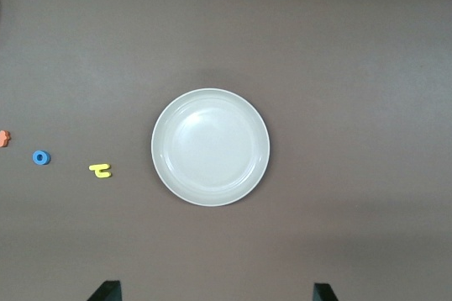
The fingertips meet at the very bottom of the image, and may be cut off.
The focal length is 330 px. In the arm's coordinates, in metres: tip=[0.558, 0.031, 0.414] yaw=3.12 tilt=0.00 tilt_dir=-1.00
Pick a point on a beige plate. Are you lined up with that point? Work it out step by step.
Beige plate: pixel (210, 146)
Going straight down, the gripper lands at: (233, 179)
Offset right in the image ≈ -0.039 m
Offset up in the image ≈ 0.058 m
Image right, in the arm's axes = (cos(yaw), sin(yaw)) = (cos(3.12), sin(3.12)) = (-1.000, 0.022)
Image up, in the arm's axes = (-sin(yaw), cos(yaw)) = (-0.022, -1.000)
Move = offset right × image right + offset up × image up = -0.039 × (-1.000, 0.022) + 0.058 × (-0.022, -1.000) = (0.038, -0.059) m
Goal = tip + move = (0.558, 0.031) + (0.038, -0.059) = (0.596, -0.028) m
Length of the move = √(0.038² + (-0.059)²) = 0.070 m
Lined up (within 0.02 m)? 0.070 ≥ 0.02, so no
